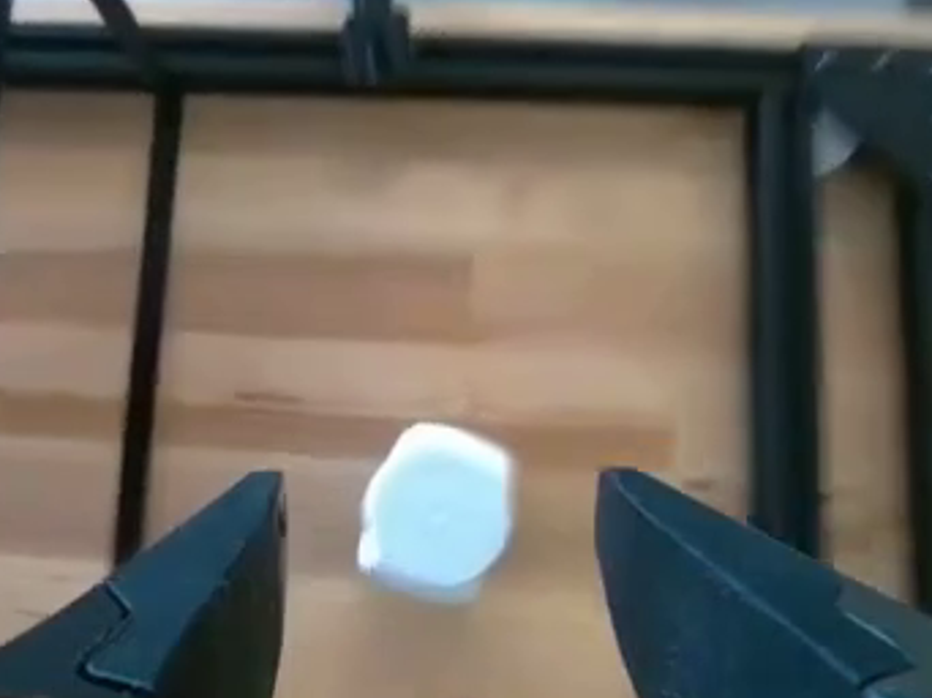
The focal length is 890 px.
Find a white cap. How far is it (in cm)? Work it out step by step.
Position in the image: (437, 505)
Edge pixels: (410, 594), (464, 431)
Size in the image = √((464 - 410)² + (594 - 431)²) = 172 px
Real size ≈ 4.7 cm
Distance = focal length · real size / size in the image = 890 · 4.7 / 172 = 24.3 cm
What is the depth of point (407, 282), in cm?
34.1
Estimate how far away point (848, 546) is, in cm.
30.8
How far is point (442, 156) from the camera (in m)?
0.35
